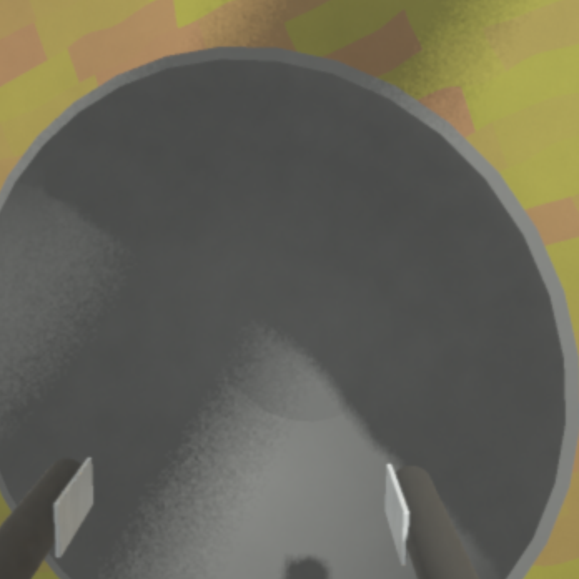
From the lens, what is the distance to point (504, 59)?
8.00 inches

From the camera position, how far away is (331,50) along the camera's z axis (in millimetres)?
219

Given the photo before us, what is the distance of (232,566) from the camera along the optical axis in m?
0.210

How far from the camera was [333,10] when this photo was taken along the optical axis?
21.7 centimetres

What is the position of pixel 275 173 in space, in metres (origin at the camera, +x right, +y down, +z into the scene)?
(-0.005, -0.039, 0.213)

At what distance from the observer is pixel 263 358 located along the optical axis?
0.238 meters

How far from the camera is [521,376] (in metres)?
0.174

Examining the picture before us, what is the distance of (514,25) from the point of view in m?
0.201

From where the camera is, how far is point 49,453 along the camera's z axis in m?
0.208
